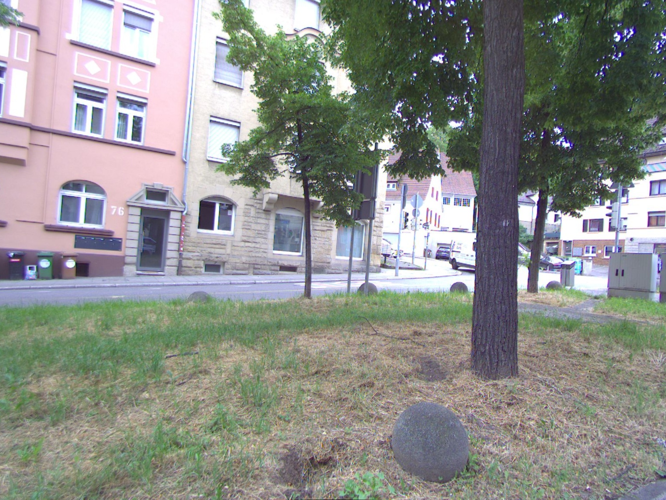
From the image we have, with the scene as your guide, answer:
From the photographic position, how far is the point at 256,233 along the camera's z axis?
18.4m

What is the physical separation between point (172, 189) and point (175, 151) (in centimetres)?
148

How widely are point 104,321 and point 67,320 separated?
701mm

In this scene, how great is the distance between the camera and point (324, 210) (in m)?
8.73

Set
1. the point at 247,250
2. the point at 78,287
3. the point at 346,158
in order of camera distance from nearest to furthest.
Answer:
the point at 346,158 < the point at 78,287 < the point at 247,250

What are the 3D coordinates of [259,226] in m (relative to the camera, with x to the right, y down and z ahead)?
(-3.32, -1.01, 18.46)

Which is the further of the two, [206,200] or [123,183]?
[206,200]

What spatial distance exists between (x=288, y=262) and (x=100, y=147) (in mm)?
8670

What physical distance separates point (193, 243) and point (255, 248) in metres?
2.69

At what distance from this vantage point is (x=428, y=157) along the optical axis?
5.87 metres

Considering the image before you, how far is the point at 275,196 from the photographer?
18.8 m

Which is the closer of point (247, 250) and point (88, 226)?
point (88, 226)

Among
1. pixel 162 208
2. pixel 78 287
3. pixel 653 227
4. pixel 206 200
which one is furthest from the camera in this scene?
pixel 653 227

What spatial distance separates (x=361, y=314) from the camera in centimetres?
627

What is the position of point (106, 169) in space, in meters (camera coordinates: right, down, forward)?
(-8.53, -2.91, 15.57)

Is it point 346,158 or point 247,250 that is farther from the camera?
point 247,250

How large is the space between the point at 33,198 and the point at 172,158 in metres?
4.94

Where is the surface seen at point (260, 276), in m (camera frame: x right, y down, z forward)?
(-2.91, 1.03, 16.57)

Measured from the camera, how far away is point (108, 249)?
15623mm

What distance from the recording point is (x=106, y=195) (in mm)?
15526

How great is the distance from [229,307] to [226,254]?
11.1 meters

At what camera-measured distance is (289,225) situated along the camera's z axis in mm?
19786

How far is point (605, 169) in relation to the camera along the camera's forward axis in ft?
34.4
